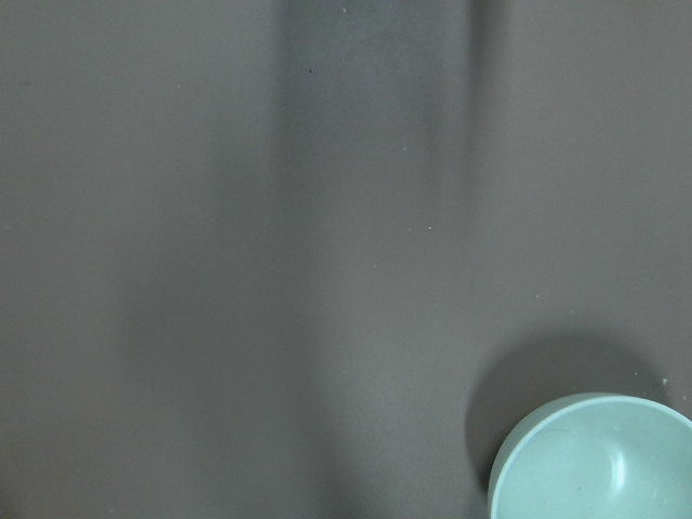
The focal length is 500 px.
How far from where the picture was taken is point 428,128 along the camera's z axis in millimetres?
321

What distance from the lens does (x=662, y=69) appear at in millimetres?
319

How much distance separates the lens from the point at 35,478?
0.326 m

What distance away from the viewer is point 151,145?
320 mm

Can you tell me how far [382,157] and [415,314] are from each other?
10.4 cm

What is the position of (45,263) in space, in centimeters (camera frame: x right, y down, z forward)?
(-19.5, 0.3, 32.3)

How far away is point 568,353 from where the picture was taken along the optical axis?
0.326 metres

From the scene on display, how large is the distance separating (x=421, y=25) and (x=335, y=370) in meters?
0.228

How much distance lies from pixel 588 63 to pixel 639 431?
23.1 cm

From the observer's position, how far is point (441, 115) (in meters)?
0.320

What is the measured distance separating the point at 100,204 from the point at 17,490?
0.196 m

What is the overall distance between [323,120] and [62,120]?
168 millimetres

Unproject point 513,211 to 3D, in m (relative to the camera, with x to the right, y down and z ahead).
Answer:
(0.107, -0.030, 0.322)

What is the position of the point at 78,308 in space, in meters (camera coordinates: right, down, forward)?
(-0.174, 0.033, 0.323)

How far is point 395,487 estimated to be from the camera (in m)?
0.328

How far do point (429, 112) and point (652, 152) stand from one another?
14.6 cm

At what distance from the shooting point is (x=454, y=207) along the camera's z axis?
0.322 meters

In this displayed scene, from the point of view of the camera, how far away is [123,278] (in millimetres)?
323
